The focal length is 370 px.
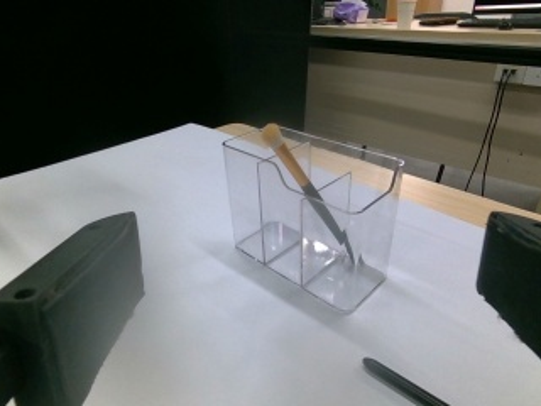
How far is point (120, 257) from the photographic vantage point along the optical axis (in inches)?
2.87

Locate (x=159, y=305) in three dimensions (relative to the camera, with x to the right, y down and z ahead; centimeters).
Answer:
(-8.3, 7.7, 27.8)

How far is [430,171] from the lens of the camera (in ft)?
6.216

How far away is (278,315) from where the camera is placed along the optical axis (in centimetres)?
26.3

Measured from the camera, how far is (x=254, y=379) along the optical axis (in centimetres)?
22.0

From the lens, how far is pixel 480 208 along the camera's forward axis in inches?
16.17

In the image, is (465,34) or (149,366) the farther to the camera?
(465,34)

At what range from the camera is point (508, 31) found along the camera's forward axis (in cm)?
115.8

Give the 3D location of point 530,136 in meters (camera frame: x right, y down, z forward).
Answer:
(0.867, -0.223, 1.204)

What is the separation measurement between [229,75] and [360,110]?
638 mm

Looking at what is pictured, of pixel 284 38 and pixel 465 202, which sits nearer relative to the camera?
pixel 465 202

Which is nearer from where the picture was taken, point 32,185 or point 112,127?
point 32,185

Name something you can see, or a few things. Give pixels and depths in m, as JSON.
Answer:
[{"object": "small brush", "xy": [293, 168], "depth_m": 0.225}]

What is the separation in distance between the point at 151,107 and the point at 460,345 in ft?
3.730

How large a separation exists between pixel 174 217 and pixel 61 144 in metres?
0.793

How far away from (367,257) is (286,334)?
76mm

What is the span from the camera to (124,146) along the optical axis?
1.916 ft

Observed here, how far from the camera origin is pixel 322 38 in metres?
1.221
